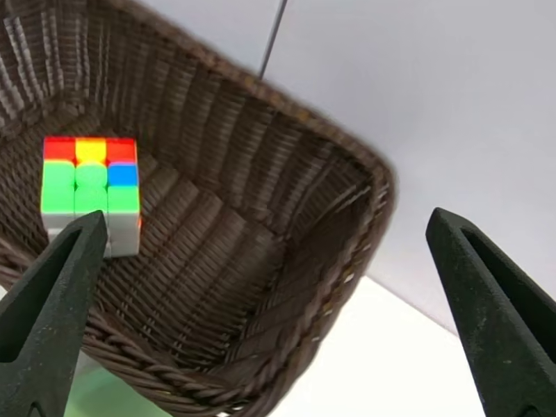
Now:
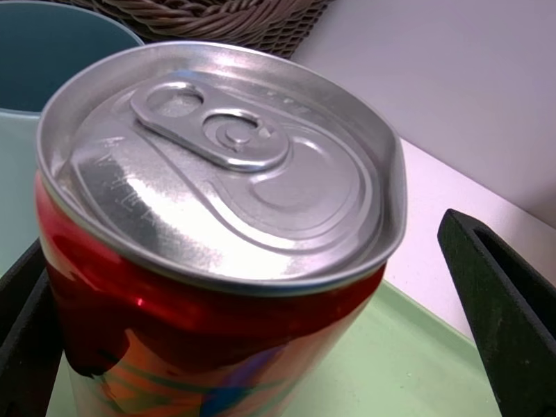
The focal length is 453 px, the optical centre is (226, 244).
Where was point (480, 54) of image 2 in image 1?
hidden
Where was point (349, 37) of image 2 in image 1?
hidden
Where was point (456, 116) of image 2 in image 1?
hidden
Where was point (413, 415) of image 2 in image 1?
out of view
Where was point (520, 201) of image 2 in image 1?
hidden
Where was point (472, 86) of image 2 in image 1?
hidden
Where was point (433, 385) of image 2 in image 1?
out of view
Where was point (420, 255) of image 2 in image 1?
out of view
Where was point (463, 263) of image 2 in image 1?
on the gripper
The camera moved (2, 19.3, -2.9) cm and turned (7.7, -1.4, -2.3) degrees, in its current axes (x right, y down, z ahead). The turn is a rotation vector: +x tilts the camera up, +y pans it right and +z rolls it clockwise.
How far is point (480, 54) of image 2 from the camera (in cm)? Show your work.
Match in image 1: hidden, so can't triangulate
Estimated depth ~ 30.2 cm
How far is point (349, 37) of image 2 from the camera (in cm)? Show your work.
Match in image 1: hidden, so can't triangulate
Estimated depth ~ 35.0 cm
